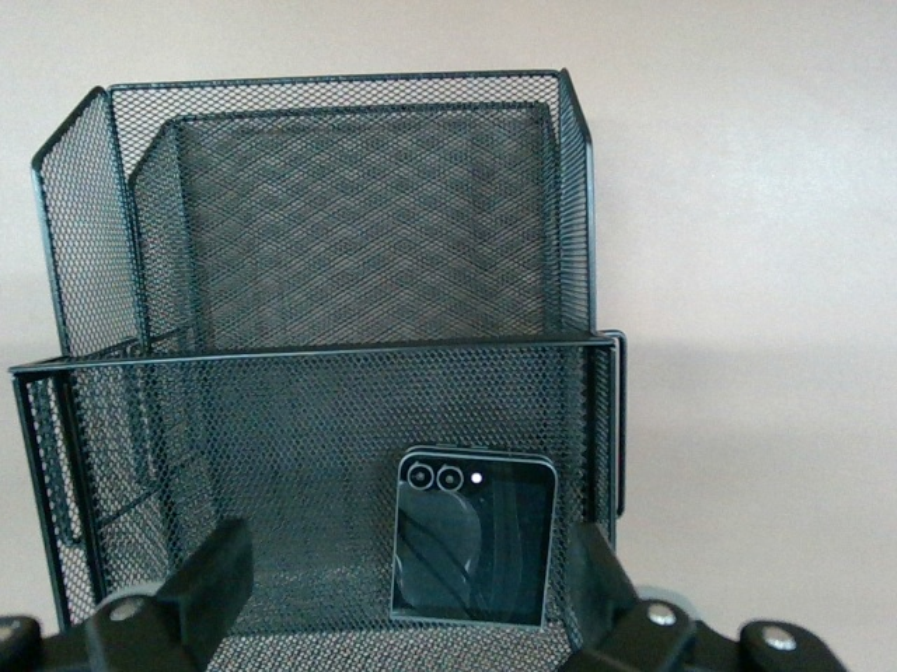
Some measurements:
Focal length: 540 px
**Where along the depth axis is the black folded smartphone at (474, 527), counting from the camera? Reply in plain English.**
The distance from the camera to the black folded smartphone at (474, 527) is 245 mm.

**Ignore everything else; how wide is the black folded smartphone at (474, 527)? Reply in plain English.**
A gripper closing on the black folded smartphone at (474, 527) needs an opening of about 71 mm.

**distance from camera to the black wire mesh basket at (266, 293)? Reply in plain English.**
The black wire mesh basket at (266, 293) sits 365 mm from the camera.

